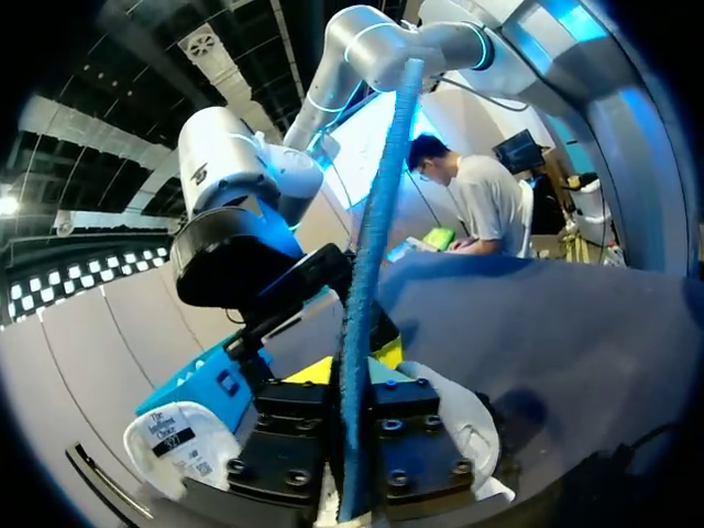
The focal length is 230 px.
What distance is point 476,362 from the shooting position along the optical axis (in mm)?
220

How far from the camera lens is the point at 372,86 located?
0.959 ft

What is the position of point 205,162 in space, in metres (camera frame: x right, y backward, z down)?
(-0.138, -0.173, -0.102)

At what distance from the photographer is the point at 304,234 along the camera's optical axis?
7.718 feet

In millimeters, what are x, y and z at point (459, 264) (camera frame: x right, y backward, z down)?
(266, -525, -11)

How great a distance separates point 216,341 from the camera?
222.6 centimetres

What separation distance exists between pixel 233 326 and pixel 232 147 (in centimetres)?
277.1

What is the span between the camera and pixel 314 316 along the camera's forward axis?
3.102 feet

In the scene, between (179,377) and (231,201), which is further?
(179,377)

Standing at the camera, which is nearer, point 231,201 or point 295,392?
point 295,392

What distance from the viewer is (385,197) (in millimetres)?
79

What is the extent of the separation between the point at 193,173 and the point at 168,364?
2312mm

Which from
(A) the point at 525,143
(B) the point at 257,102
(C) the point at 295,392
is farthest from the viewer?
(B) the point at 257,102

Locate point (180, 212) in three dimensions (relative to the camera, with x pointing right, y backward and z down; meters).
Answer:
(-6.089, -6.569, -2.025)

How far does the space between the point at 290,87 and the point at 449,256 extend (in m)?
6.51

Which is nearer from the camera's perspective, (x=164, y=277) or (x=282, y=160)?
(x=282, y=160)

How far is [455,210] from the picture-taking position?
6.347ft

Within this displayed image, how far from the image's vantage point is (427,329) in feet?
1.17

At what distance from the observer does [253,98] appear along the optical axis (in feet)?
15.66

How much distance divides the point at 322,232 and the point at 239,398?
2038 millimetres

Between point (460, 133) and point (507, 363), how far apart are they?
8.215 feet

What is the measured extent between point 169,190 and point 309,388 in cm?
833.1

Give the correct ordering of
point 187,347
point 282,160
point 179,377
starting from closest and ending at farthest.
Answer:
point 282,160 < point 179,377 < point 187,347
